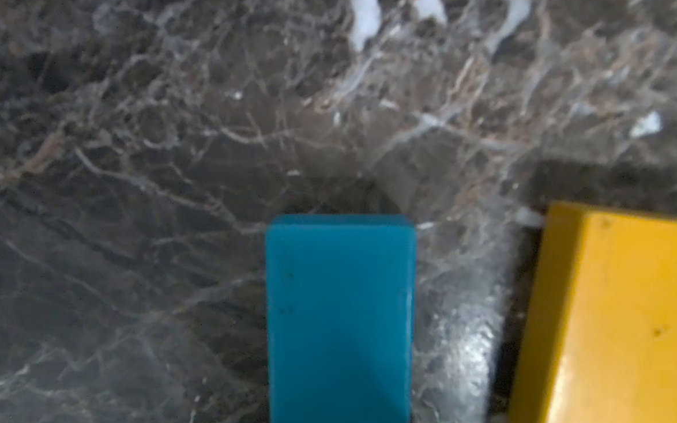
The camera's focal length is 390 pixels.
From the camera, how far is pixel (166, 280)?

9.1 cm

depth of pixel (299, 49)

8.4 cm

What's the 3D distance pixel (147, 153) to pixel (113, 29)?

2.5 cm

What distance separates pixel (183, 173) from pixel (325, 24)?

4.4 cm

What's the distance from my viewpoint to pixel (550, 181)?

8.6 cm

